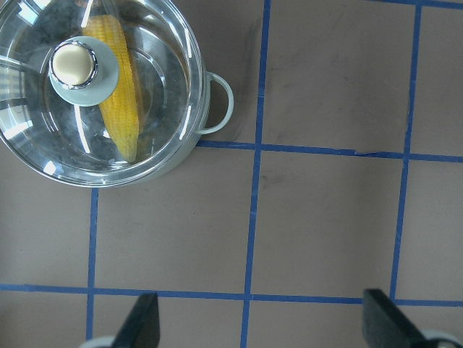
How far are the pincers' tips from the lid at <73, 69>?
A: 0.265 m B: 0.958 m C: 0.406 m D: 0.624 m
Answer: A
